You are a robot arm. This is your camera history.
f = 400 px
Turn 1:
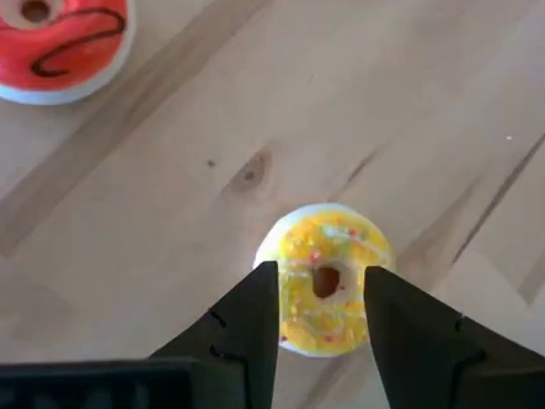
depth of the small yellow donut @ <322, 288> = 13.8 centimetres
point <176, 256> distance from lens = 14.4 centimetres
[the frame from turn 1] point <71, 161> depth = 13.8 centimetres
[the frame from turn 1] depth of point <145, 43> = 14.5 centimetres
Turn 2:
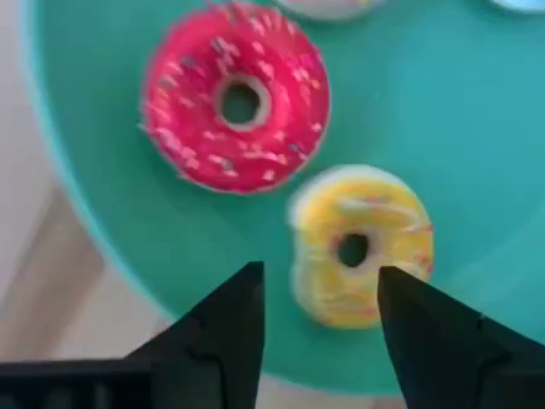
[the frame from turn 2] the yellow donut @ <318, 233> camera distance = 12.3 centimetres
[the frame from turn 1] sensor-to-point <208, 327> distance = 6.9 centimetres
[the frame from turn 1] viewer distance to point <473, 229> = 17.5 centimetres
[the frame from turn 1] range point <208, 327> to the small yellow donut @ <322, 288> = 7.5 centimetres
